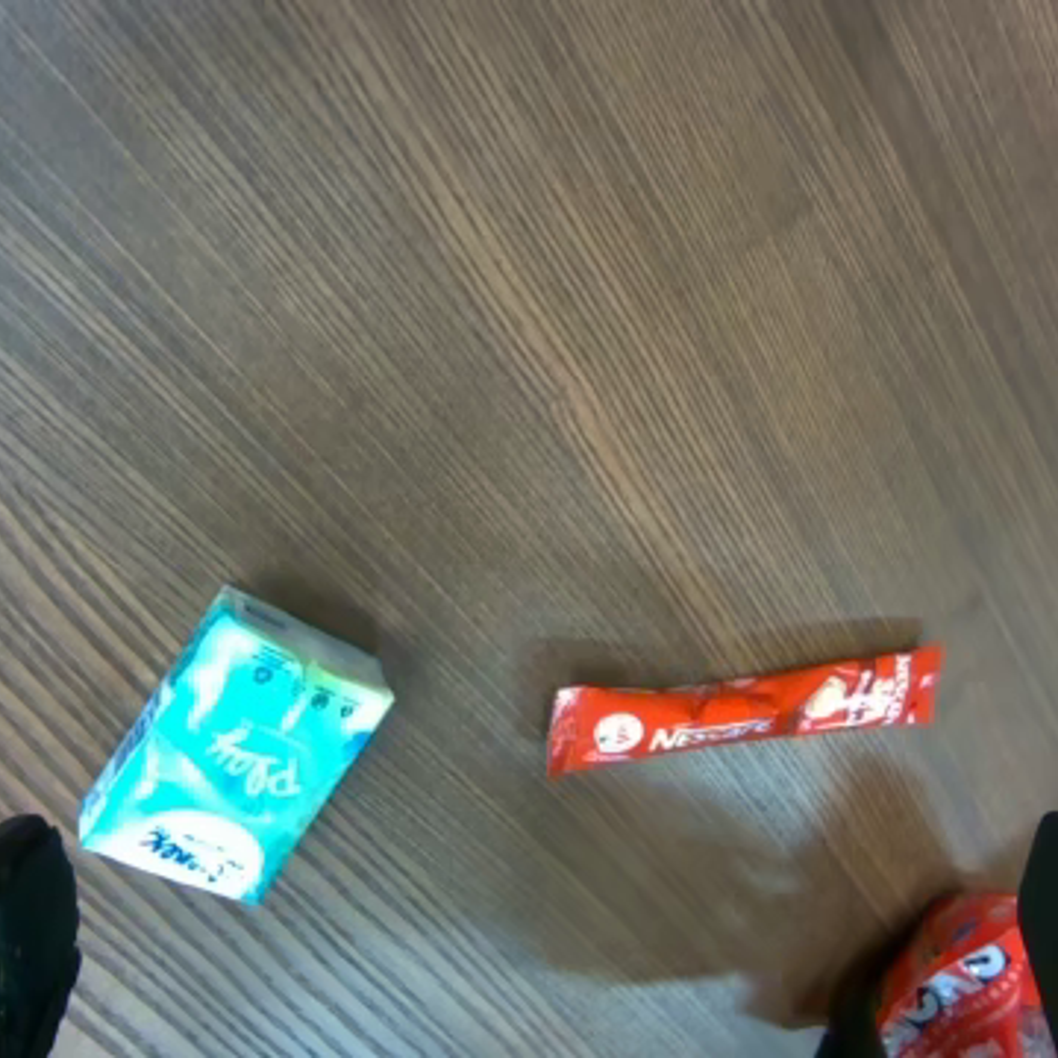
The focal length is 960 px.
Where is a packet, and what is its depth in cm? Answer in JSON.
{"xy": [268, 703], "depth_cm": 24.4}
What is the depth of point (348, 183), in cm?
23.7
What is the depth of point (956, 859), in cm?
40.2
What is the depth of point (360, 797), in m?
0.294
